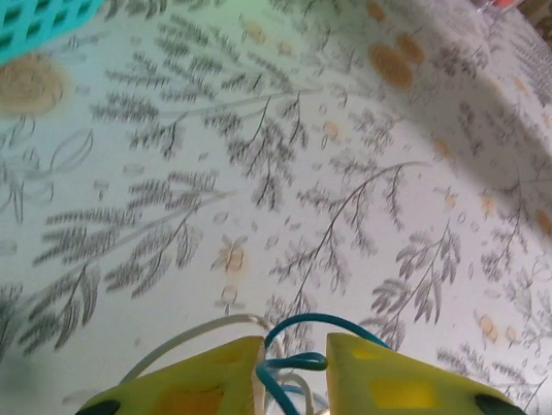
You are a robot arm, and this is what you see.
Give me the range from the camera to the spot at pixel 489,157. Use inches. 11.4
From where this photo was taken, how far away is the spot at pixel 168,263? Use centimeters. 14.1
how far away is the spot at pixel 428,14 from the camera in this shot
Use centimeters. 34.4
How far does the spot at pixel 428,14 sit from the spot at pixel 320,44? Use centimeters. 16.3
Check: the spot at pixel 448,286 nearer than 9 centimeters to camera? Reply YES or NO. NO
